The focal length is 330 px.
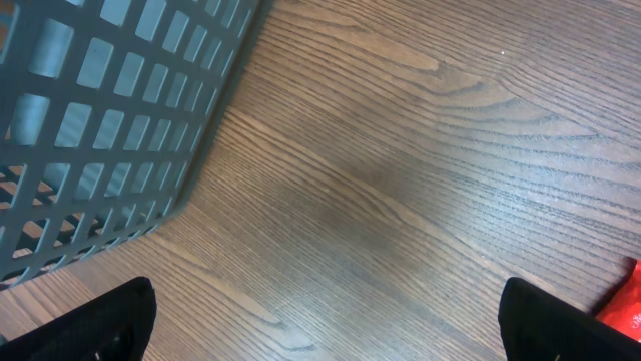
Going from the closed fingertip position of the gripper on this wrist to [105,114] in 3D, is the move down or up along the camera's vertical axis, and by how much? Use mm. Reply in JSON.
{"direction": "up", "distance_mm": 73}

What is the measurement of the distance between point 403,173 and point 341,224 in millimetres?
74

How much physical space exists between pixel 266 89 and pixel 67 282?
351 millimetres

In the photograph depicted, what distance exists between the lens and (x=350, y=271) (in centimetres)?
30.6

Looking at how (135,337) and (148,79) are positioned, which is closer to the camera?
(135,337)

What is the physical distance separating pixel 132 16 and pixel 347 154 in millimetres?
192

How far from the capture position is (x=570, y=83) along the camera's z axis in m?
0.255

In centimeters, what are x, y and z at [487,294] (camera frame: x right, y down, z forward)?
(14.0, 9.6, 27.4)

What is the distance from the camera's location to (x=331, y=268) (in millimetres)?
311

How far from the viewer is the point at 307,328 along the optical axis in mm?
319

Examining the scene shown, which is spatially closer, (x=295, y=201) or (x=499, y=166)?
(x=499, y=166)

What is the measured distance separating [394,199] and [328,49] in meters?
0.153

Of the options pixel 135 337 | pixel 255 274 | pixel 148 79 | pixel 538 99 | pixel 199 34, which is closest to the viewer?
pixel 135 337

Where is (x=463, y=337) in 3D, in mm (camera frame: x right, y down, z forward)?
(123, 135, 281)

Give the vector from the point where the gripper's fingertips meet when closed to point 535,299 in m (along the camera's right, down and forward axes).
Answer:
(0.052, -0.006, -0.019)

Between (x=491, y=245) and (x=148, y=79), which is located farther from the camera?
(x=491, y=245)

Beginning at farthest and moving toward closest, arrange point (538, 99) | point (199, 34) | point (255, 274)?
point (255, 274) > point (538, 99) > point (199, 34)

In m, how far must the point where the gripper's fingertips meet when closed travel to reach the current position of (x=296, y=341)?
0.260

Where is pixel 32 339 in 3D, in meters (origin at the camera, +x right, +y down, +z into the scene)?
(-0.057, 0.031, 0.064)

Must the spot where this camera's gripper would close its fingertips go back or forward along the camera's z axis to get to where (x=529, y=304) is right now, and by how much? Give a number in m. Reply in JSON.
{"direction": "back", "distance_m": 0.020}

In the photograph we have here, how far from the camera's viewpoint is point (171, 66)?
0.219m

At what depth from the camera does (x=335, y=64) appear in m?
0.305

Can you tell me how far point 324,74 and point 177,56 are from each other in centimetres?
13.5

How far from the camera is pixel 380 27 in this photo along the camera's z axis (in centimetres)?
29.4

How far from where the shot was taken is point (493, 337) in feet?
0.898

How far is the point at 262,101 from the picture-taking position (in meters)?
0.325

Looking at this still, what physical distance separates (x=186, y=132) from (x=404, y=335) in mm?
263
